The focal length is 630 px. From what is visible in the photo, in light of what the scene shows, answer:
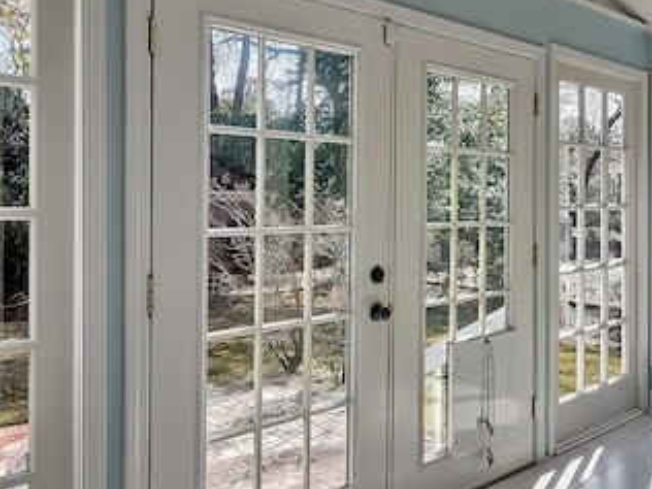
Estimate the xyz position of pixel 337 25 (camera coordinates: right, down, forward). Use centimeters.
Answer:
(5, -79, 232)

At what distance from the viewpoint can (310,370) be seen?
7.59 ft

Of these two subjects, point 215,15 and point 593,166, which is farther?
point 593,166

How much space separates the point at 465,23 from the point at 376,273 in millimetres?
1183

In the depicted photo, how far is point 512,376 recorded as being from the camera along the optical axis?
2.92m

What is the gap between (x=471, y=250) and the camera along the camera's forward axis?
9.15ft

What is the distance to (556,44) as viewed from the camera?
304 cm

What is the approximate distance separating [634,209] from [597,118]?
0.64m

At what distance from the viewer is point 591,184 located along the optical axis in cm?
332

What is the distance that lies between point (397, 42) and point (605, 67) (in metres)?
1.54

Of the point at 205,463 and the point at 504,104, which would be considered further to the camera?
the point at 504,104

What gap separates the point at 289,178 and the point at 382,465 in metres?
1.18

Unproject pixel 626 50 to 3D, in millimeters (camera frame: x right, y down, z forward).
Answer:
(1775, -1160, 3455)

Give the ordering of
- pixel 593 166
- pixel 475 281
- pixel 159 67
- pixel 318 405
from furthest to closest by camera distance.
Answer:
pixel 593 166 → pixel 475 281 → pixel 318 405 → pixel 159 67

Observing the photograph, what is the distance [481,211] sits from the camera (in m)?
2.79

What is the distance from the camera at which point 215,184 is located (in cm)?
210

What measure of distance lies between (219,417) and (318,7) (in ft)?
4.70

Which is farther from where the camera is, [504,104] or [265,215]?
[504,104]

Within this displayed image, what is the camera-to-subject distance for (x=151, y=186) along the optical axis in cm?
198

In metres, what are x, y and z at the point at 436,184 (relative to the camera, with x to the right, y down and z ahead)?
(0.47, -0.26, 2.63)

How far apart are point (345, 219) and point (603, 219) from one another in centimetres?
181

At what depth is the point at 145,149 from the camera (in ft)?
6.43

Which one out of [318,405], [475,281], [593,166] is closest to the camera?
[318,405]
